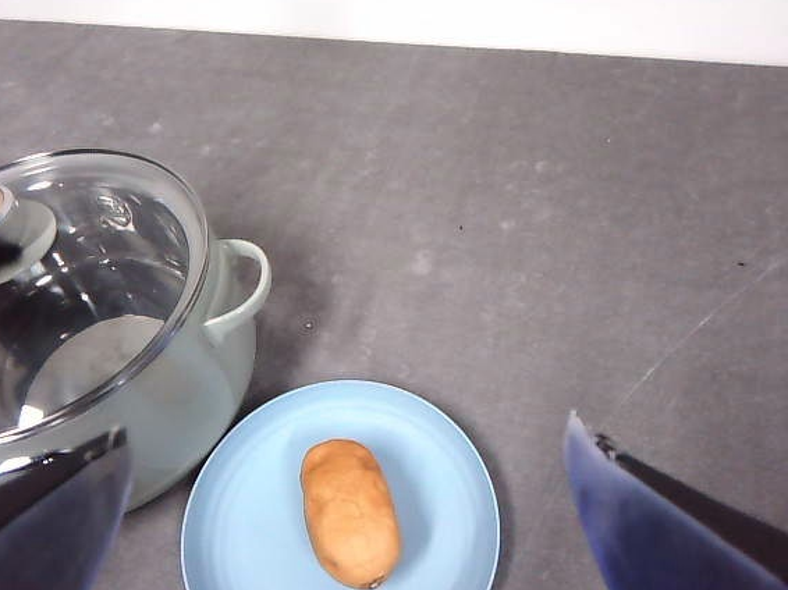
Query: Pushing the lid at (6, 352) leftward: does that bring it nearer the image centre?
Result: no
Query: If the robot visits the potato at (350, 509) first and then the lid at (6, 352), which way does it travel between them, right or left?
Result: left
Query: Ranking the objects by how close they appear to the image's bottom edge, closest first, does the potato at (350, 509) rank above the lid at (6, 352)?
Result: yes
